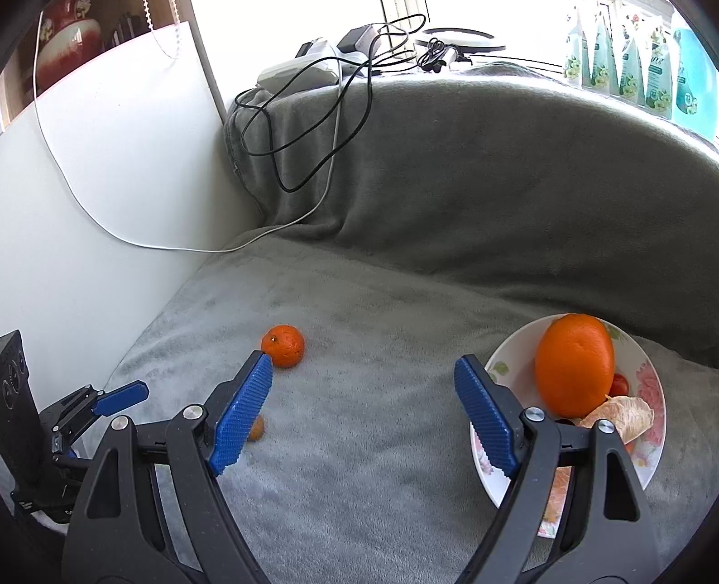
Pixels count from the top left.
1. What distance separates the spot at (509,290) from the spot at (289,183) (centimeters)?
Just about 30.5 cm.
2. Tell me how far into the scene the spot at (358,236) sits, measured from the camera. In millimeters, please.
It's about 355 mm away.
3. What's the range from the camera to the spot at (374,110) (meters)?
The depth is 0.217 m.
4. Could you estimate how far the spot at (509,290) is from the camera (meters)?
Somewhere near 0.266 m.
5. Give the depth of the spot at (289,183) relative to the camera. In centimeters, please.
It's about 35.2 cm away.
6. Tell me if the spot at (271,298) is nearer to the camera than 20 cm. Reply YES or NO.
NO
